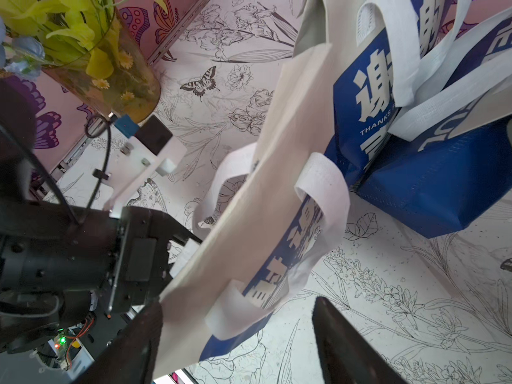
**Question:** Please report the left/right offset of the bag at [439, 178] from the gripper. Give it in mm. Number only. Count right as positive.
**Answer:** 218

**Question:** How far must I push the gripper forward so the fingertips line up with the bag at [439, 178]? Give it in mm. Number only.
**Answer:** 153

